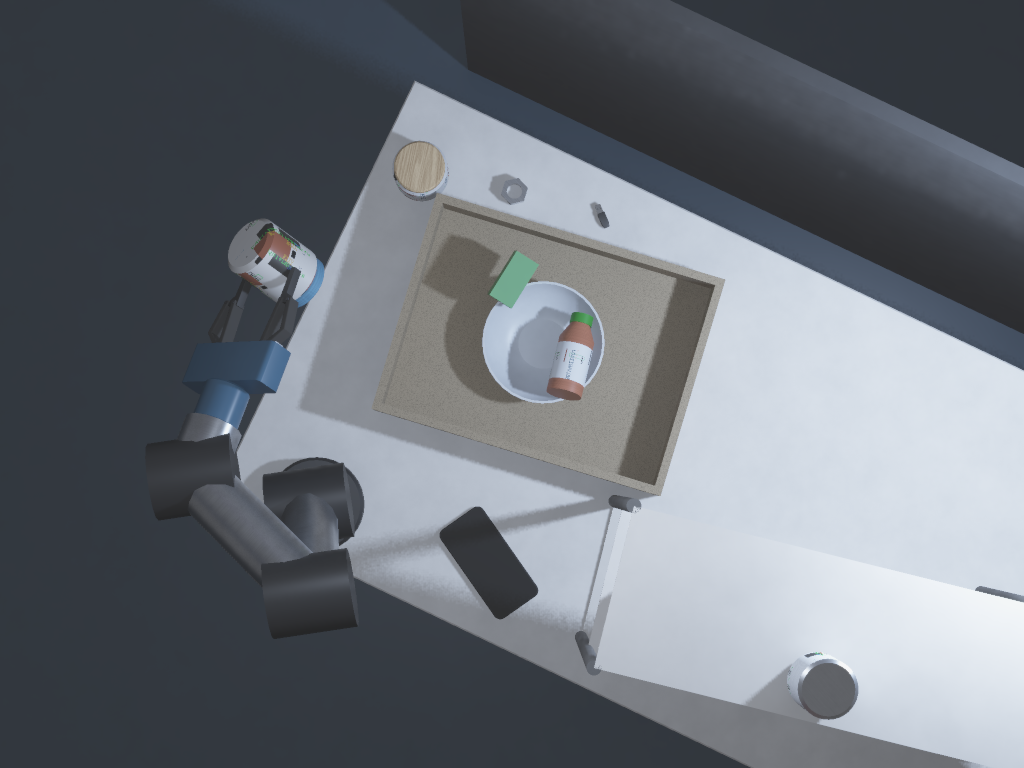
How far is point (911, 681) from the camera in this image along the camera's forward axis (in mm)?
2997

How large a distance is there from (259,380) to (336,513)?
8.19 inches

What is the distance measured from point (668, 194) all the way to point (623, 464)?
38.05 inches

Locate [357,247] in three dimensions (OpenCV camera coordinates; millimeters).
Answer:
(-209, -185, 3595)

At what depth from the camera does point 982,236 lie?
3689mm

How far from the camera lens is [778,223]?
4.440 m

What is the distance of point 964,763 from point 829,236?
1109 mm

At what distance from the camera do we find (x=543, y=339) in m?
3.584

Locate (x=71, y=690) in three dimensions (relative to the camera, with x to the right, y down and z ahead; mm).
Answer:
(-733, 510, 4414)

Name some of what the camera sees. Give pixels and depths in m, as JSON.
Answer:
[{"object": "bowl", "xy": [535, 338], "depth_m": 3.584}, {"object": "phone", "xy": [488, 562], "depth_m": 3.572}]

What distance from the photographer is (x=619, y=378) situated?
358.6cm

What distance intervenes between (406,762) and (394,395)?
102.7cm

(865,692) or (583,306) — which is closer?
(865,692)

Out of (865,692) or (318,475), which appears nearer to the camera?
(865,692)

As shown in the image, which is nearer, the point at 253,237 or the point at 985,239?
the point at 253,237

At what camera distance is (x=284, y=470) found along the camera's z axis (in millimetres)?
3552

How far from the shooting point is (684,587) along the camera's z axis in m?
3.001

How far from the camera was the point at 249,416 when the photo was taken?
14.532 feet
